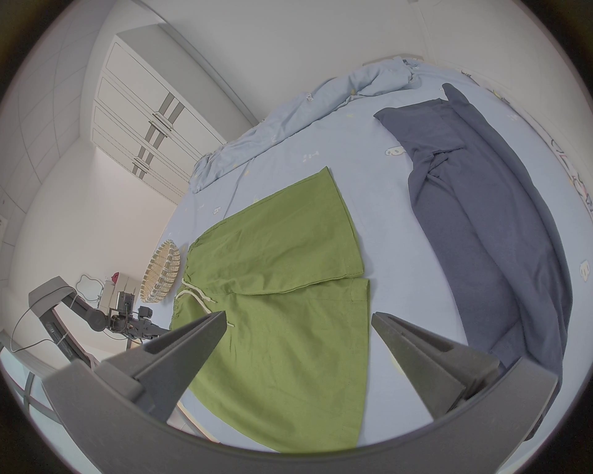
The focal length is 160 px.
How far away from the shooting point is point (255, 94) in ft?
3.856

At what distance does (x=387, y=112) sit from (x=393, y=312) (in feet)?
1.435

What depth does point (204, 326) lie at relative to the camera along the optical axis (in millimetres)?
70

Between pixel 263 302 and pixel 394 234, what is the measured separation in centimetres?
22.9

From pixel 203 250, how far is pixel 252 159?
46.3cm

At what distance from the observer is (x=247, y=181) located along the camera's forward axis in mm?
547

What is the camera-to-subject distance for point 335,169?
33.5cm

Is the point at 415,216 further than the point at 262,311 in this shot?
No

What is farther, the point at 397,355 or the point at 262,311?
the point at 262,311

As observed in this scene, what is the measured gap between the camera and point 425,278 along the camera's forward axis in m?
0.159

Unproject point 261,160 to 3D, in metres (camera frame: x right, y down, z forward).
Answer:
(-0.136, -0.300, 0.588)

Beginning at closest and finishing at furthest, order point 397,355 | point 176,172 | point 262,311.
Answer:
point 397,355
point 262,311
point 176,172

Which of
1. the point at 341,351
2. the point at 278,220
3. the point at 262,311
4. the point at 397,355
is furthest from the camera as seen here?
the point at 278,220

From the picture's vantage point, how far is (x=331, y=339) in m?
0.178

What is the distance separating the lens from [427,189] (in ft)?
0.659

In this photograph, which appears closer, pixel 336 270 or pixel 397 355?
pixel 397 355

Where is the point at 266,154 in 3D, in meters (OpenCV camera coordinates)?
(-0.119, -0.334, 0.600)

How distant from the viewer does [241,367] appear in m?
0.215

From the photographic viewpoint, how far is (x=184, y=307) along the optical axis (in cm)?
32.7

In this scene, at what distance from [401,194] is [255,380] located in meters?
0.376

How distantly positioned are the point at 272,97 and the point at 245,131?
41.7cm

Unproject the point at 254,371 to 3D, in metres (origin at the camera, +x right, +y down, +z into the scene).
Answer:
(-0.064, 0.211, 0.202)

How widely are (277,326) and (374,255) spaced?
0.581ft
